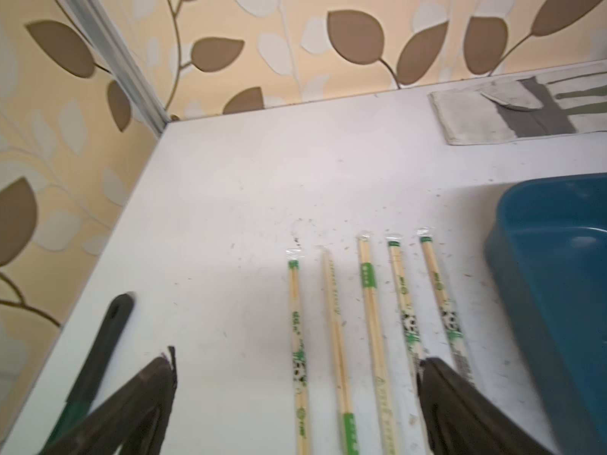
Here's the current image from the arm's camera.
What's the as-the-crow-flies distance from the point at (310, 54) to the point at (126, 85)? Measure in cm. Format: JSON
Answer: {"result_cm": 36.2}
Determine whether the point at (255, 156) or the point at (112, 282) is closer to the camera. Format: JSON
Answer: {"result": "point at (112, 282)"}
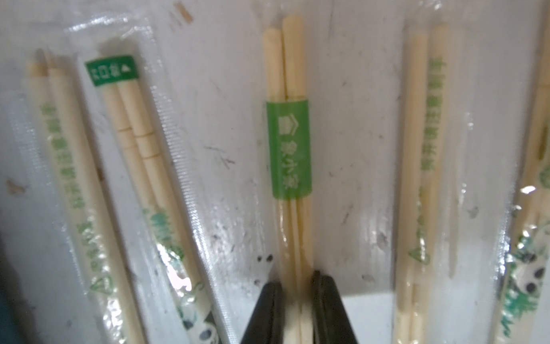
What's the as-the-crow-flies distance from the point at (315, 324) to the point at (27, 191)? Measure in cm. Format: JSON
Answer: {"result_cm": 9.3}
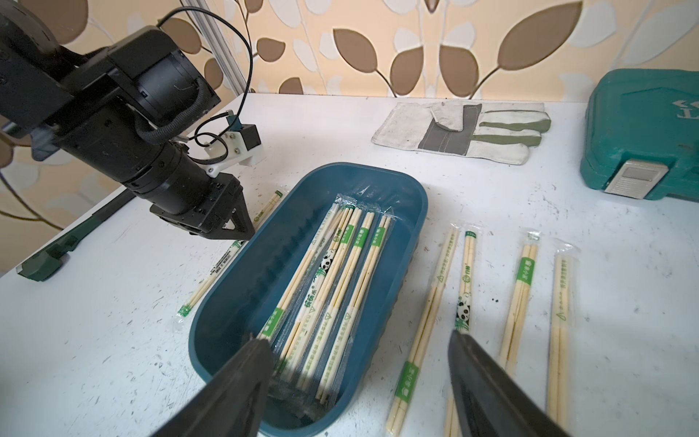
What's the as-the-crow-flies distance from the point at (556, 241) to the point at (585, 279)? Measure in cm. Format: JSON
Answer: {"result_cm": 4.0}
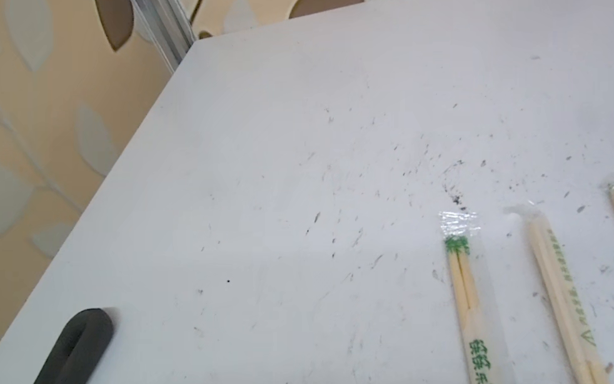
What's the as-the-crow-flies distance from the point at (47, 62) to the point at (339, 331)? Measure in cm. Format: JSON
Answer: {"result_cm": 37.3}
